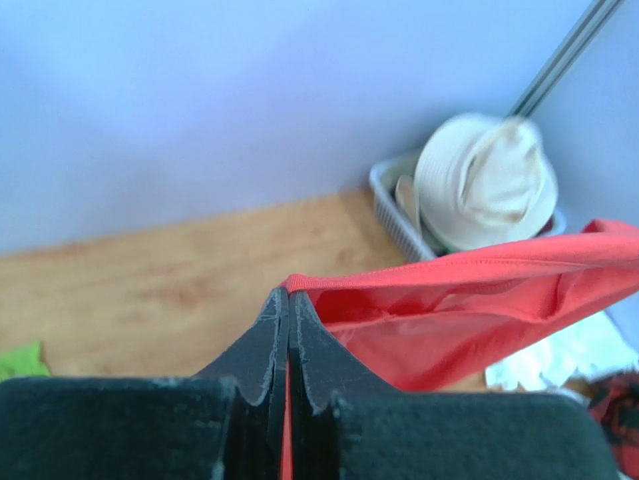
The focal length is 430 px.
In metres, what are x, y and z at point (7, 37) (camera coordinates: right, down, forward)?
(-0.320, -0.207, 0.420)

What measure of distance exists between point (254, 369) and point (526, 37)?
84.8cm

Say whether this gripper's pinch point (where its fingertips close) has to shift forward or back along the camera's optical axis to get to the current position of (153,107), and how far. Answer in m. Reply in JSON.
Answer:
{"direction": "forward", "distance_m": 0.413}

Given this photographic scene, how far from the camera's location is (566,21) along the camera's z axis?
764 mm

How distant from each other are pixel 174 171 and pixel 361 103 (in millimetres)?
325

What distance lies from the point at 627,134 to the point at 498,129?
234mm

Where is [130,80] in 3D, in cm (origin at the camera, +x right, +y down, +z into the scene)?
(-23.3, -19.7, 51.8)

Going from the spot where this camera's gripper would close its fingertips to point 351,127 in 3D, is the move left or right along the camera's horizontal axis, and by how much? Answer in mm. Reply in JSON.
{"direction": "right", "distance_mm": 65}

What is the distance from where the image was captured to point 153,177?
67.0 centimetres

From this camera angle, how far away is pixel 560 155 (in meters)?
0.887

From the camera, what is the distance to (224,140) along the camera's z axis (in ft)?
2.192

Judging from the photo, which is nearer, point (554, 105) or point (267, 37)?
point (267, 37)

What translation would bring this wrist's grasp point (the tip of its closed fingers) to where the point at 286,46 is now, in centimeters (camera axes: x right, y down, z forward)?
(-3.4, -27.6, 42.2)

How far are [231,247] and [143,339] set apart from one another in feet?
0.730

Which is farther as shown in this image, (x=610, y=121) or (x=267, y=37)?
(x=610, y=121)

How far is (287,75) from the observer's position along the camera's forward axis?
612 mm

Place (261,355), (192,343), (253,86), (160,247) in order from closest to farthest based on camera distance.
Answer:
(261,355), (253,86), (192,343), (160,247)

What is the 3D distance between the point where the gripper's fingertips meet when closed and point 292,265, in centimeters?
65.1

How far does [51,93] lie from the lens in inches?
19.22

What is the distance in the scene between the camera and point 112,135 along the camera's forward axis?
0.574 metres

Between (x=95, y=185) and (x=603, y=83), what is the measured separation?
87.5 centimetres

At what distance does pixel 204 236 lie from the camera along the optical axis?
2.581 feet

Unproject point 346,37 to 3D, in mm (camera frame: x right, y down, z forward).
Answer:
(36, -278, 599)

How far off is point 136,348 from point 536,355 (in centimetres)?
67.5

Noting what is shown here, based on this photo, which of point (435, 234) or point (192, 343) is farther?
point (435, 234)

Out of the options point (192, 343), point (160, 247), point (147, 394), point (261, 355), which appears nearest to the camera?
point (147, 394)

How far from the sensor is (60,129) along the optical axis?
531 mm
